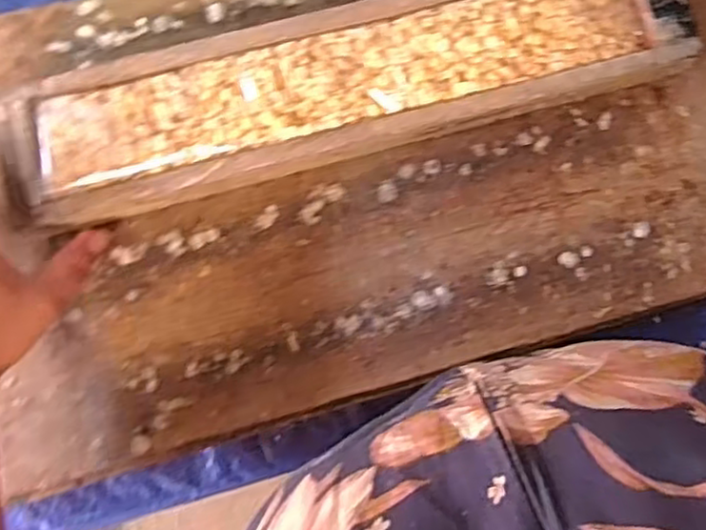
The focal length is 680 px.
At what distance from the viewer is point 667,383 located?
0.274 metres

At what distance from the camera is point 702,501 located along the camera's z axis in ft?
0.755

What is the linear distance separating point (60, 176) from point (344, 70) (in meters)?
0.176

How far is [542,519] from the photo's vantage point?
247mm

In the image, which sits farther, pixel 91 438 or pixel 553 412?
pixel 91 438

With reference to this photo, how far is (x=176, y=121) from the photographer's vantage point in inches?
16.58

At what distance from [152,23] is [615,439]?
1.274 feet

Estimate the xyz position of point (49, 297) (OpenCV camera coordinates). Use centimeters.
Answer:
(-16.3, 1.5, 41.1)

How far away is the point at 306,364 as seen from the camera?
0.439m

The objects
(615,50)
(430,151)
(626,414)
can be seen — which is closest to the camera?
(626,414)

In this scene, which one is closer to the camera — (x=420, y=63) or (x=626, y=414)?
(x=626, y=414)

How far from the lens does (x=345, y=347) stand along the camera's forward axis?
0.435 m

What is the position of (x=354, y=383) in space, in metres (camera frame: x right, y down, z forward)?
(0.004, 0.070, 0.434)

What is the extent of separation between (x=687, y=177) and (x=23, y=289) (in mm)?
396

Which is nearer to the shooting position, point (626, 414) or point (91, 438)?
point (626, 414)

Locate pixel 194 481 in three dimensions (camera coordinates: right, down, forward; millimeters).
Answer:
(-93, 131, 469)

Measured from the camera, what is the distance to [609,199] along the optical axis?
1.364ft

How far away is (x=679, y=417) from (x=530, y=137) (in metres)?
0.220

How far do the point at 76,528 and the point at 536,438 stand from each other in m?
0.330

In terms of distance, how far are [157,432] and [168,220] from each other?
0.416 ft

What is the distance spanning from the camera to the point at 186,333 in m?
0.457

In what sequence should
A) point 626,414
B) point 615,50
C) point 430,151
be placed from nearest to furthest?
point 626,414 → point 615,50 → point 430,151

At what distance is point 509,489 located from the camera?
25.9 centimetres
